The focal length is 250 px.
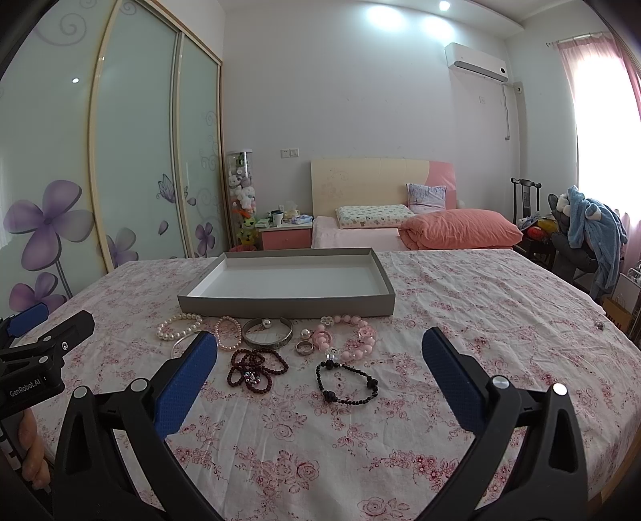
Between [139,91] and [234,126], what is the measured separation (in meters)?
1.294

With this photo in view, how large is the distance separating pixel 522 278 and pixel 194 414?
23.54 inches

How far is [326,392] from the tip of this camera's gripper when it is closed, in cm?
11.8

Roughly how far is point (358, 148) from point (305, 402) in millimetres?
2371

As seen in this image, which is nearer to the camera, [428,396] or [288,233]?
[428,396]

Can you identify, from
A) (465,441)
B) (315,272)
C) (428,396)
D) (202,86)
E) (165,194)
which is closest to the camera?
(465,441)

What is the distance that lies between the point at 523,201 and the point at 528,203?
0.077 metres

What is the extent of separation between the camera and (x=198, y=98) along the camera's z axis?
5.211 feet

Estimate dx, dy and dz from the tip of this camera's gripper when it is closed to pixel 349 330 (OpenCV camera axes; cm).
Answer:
(3.8, 5.4, 18.2)

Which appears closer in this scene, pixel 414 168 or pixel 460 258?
pixel 460 258

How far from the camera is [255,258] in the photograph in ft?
1.723

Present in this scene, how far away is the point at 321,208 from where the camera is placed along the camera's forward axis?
2318 millimetres

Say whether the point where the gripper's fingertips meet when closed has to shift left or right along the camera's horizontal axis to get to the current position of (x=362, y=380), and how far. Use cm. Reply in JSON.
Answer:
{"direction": "right", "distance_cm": 4.2}

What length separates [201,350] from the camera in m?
0.091

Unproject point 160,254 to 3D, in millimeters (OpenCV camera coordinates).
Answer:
(-989, -36, 1303)

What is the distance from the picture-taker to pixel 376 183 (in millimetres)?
2246

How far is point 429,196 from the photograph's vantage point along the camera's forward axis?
213.9 cm

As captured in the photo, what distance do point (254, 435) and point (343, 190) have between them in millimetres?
2270

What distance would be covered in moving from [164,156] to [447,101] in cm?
268.4

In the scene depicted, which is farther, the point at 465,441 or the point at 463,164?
the point at 463,164

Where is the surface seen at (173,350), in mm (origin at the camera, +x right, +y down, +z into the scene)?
(-192, 118, 268)

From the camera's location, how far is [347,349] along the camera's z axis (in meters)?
0.276

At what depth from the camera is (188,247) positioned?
162.8 centimetres

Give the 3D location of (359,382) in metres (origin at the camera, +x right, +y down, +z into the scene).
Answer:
(0.040, 0.123, 0.226)

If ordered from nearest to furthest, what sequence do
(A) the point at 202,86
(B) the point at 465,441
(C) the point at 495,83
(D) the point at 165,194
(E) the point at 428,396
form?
(B) the point at 465,441
(E) the point at 428,396
(D) the point at 165,194
(A) the point at 202,86
(C) the point at 495,83

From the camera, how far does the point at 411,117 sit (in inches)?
81.62

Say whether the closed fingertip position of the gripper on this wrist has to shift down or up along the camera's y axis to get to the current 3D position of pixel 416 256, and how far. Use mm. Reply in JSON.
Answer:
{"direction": "up", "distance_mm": 44}
